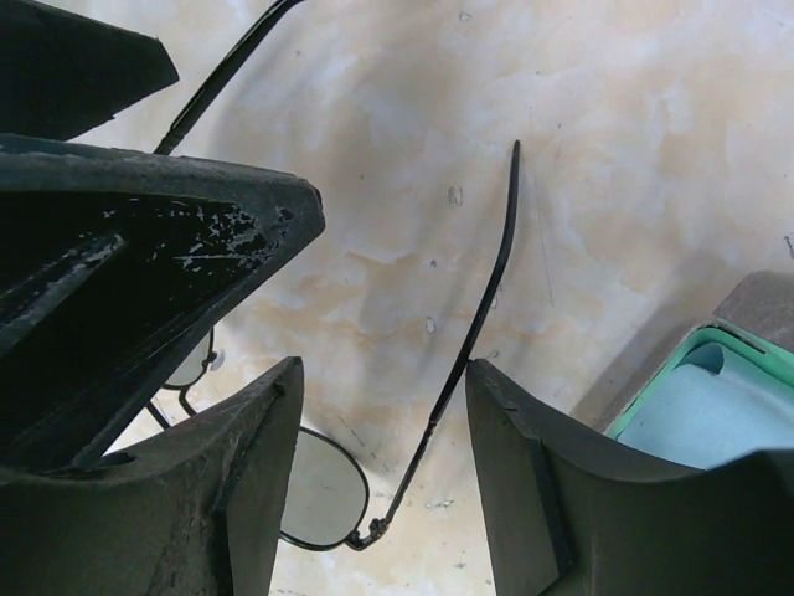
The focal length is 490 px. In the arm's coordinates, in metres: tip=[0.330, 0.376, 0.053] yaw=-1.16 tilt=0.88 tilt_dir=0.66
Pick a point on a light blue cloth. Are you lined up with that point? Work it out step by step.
Light blue cloth: pixel (717, 409)
Where the gripper would land if lowered straight down: (412, 353)
Offset right in the image ≈ 0.099 m
Offset up in the image ≈ -0.011 m
Image right, in the arm's axes = (cos(yaw), sin(yaw)) = (cos(-1.16), sin(-1.16)) = (0.399, -0.917)
Image up, in the arm's axes = (-sin(yaw), cos(yaw)) = (0.917, 0.399)
Move = offset right · image right + offset up · image up = 0.099 · (0.399, -0.917) + (-0.011) · (0.917, 0.399) = (0.029, -0.095) m
Goal = tip + move = (0.330, 0.376) + (0.029, -0.095) = (0.359, 0.281) m
Length of the move = √(0.029² + (-0.095)²) = 0.099 m
Lined up (within 0.02 m)? 0.099 ≥ 0.02, so no
